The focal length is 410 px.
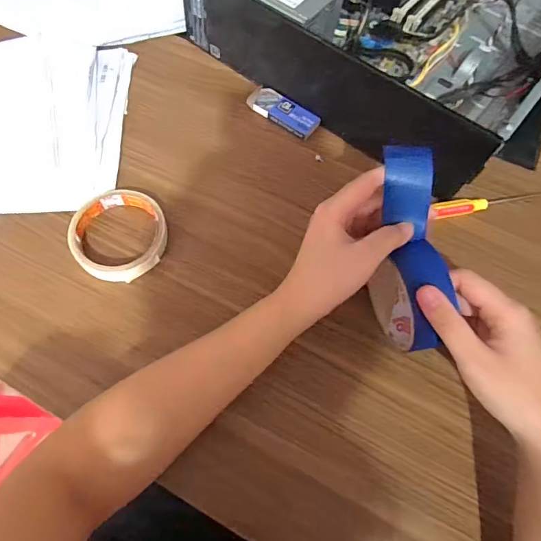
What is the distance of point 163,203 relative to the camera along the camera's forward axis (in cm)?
40.5

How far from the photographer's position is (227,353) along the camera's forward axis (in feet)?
1.02

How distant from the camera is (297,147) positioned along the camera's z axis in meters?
0.44

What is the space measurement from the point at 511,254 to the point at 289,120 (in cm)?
25.8

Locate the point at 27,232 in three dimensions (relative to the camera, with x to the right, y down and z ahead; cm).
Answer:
(-24.3, -3.8, 38.7)

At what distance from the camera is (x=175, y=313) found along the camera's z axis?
0.37m

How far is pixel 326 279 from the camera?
12.34 inches

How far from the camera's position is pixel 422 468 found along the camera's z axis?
351 millimetres

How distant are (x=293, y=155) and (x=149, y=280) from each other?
0.656ft

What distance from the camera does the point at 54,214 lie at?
15.61 inches

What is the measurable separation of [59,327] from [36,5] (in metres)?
0.44

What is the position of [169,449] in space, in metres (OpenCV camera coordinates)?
(-0.073, 0.124, 0.298)

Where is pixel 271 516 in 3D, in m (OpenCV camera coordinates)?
(-0.002, 0.185, 0.337)

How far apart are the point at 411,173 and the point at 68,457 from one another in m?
0.30

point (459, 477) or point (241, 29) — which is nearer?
point (459, 477)

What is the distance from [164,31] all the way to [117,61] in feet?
0.25

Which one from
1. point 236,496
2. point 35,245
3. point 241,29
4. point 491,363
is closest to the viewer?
point 491,363

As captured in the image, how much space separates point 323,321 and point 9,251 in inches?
12.03

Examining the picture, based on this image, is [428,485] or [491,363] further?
[428,485]

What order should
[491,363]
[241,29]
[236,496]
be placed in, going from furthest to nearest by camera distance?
[241,29] > [236,496] > [491,363]

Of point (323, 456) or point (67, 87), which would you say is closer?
point (323, 456)

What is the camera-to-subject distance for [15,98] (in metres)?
0.42

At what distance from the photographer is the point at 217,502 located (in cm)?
33.2
